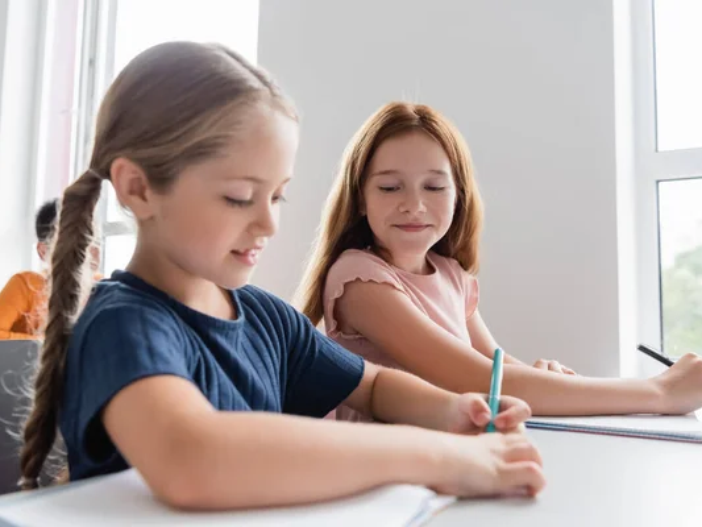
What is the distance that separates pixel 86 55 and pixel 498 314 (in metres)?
2.41

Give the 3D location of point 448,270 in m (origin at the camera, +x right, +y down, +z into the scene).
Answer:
(0.19, 0.01, 1.32)

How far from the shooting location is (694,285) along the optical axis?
158 centimetres

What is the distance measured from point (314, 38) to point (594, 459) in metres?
1.50

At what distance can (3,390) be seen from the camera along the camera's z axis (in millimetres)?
763

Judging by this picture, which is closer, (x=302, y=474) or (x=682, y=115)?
(x=302, y=474)

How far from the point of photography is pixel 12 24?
117 inches

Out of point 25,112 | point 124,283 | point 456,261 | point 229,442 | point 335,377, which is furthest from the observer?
point 25,112

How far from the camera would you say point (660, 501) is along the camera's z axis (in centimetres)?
55

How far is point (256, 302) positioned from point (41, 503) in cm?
38

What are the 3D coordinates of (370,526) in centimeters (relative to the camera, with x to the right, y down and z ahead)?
(1, 17, 44)

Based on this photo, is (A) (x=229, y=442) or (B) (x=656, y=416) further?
(B) (x=656, y=416)

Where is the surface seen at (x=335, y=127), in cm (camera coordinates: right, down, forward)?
(-4, -37, 184)

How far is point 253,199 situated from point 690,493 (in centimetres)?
46

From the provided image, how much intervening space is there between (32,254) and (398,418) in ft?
8.93

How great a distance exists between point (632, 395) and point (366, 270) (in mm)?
418

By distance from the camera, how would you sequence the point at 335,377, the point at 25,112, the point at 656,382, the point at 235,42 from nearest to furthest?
the point at 335,377 < the point at 656,382 < the point at 235,42 < the point at 25,112

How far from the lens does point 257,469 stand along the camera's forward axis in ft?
1.49

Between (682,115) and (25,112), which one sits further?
(25,112)

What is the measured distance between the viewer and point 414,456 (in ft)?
1.70

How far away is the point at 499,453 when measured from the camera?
563 mm

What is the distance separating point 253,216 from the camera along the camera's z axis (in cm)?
62

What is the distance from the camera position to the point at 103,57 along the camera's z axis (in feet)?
10.0
